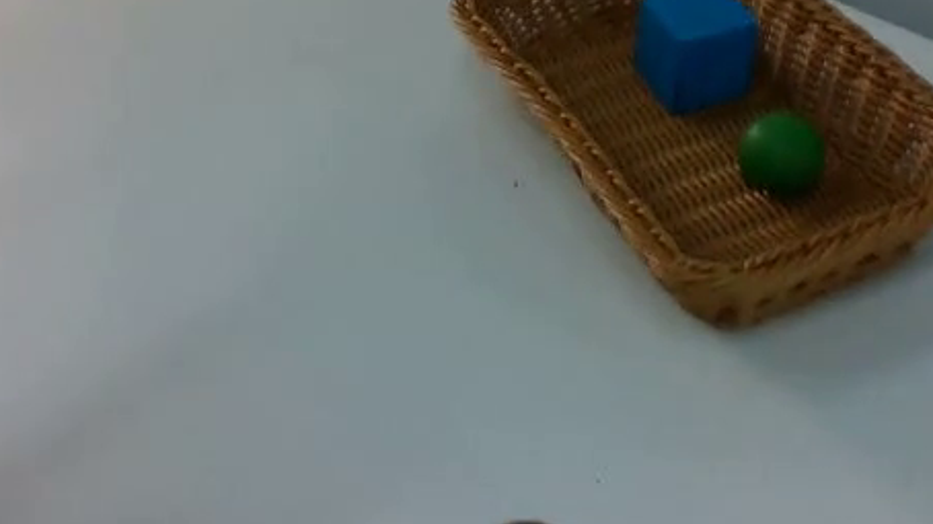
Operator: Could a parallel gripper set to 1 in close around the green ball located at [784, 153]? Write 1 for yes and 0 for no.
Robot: 0
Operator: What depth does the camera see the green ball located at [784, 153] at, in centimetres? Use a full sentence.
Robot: Seen from the camera, the green ball located at [784, 153] lies at a depth of 65 cm.
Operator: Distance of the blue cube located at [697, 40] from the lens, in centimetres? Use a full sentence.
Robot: The range from the camera to the blue cube located at [697, 40] is 69 cm.
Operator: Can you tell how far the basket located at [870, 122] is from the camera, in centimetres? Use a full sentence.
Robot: The depth of the basket located at [870, 122] is 68 cm.
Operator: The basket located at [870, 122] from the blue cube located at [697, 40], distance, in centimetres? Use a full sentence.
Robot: distance from the basket located at [870, 122] to the blue cube located at [697, 40] is roughly 10 cm
